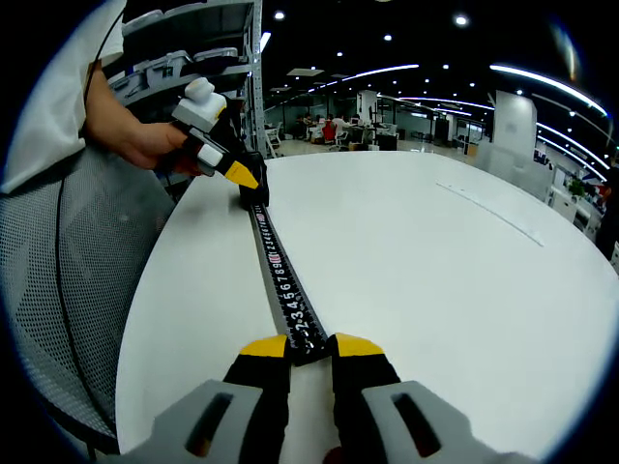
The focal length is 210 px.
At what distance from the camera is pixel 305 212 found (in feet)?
0.966

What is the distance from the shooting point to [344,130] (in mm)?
4639

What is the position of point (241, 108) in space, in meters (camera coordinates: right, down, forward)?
(-0.460, -0.840, 1.066)

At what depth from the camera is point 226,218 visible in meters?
0.287

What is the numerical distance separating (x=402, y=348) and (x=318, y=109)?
6749 millimetres

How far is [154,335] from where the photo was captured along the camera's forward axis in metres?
0.118

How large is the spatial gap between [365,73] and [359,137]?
2386 mm

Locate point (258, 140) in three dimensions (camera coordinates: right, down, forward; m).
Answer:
(-0.302, -0.551, 1.022)

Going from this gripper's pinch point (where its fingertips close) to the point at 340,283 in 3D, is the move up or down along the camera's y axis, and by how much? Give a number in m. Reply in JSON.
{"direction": "up", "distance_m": 0.023}

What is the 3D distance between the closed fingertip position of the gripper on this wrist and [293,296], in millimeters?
37

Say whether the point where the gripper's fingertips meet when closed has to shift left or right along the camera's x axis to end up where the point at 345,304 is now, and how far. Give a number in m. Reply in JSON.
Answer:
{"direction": "right", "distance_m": 0.022}

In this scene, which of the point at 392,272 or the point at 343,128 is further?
the point at 343,128

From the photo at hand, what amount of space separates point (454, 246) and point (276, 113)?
664.7 cm

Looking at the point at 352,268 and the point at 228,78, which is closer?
the point at 352,268

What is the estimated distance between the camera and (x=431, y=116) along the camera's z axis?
4957 mm

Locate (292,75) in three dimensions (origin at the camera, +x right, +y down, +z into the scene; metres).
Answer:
(-0.595, -4.792, 4.577)

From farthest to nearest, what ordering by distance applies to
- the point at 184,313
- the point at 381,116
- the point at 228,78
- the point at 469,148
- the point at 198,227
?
the point at 381,116, the point at 469,148, the point at 228,78, the point at 198,227, the point at 184,313

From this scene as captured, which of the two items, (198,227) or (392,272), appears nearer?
(392,272)

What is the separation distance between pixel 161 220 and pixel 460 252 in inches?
18.53

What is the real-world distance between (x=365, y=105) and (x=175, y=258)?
6.731m

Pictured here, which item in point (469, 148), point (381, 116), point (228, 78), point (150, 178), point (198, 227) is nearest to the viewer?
point (198, 227)

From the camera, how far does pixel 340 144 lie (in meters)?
4.810

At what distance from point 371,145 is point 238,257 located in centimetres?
469.0

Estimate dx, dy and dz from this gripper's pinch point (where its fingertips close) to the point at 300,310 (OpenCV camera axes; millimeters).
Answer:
(-13, -11, 14)

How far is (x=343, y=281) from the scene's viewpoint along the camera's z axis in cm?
17.5

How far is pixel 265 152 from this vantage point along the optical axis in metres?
1.075

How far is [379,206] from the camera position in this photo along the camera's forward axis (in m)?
0.306
